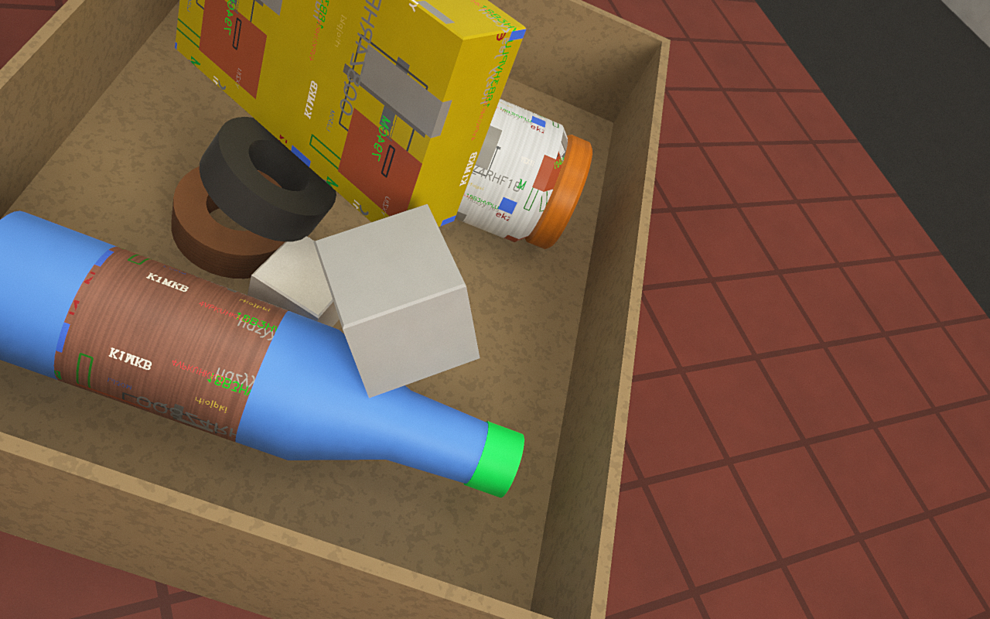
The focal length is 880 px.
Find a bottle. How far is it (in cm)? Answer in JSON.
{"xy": [220, 360], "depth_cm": 34.7}
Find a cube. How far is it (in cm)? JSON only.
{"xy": [399, 299], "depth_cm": 33.3}
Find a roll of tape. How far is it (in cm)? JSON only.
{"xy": [257, 193], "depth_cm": 38.8}
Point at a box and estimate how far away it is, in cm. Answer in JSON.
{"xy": [363, 87], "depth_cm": 36.7}
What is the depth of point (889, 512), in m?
0.50
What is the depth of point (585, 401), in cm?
42.8
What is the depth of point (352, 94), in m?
0.37
